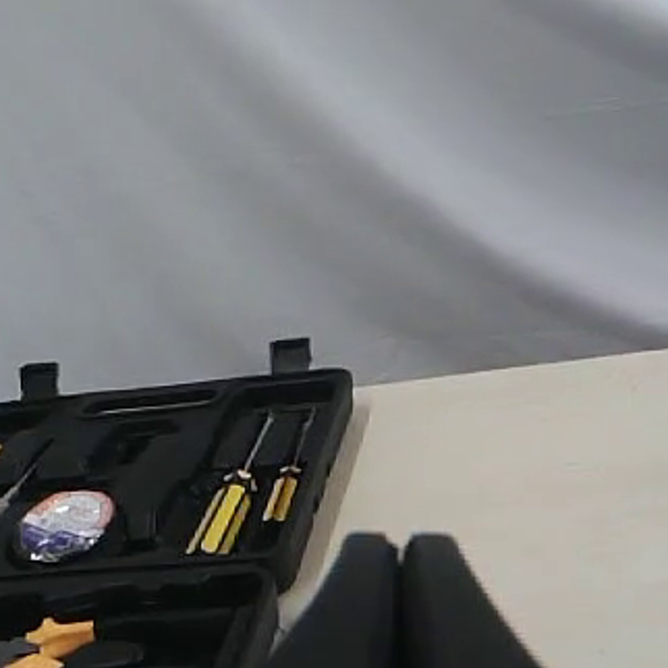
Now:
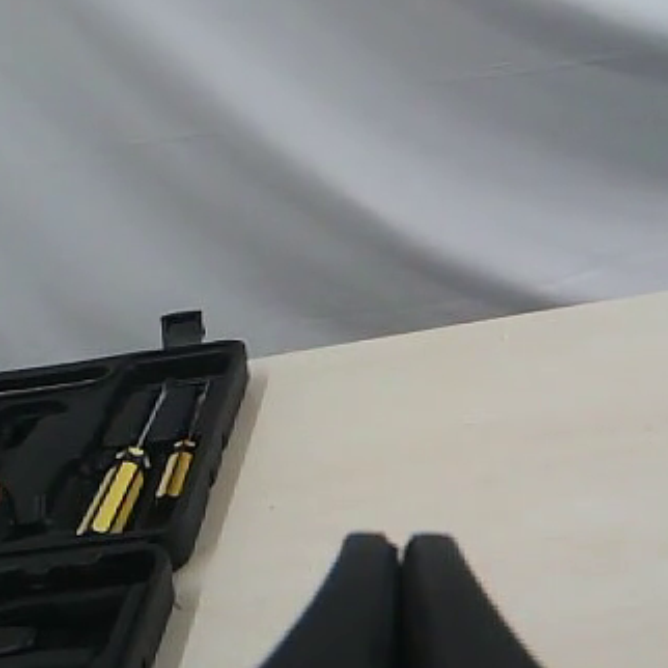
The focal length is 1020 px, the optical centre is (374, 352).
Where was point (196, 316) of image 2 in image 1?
[304, 343]
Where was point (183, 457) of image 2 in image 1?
[289, 482]
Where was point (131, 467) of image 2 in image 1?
[239, 490]
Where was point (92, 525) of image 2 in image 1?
[201, 545]
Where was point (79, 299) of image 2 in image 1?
[188, 321]
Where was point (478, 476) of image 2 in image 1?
[584, 517]
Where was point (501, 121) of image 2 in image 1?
[613, 157]
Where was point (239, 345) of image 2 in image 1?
[344, 373]
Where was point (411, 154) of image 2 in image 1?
[521, 188]
